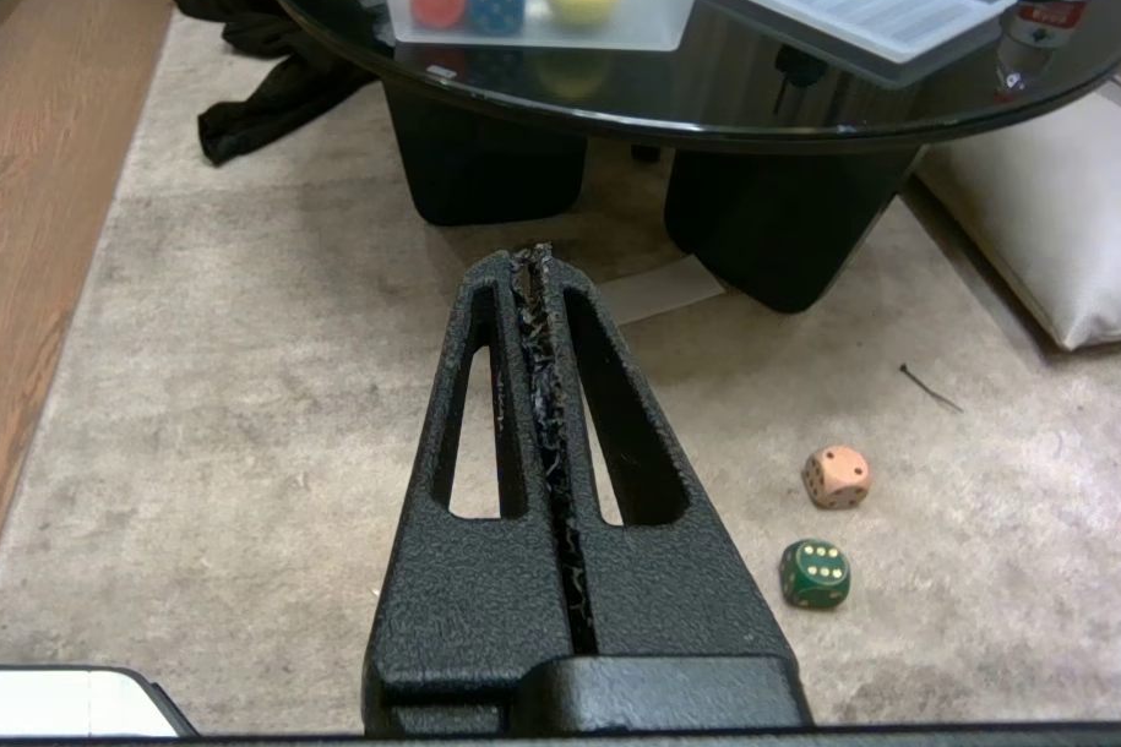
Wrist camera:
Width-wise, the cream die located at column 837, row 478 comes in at 6.3 centimetres.
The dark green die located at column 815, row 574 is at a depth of 71.3 centimetres.
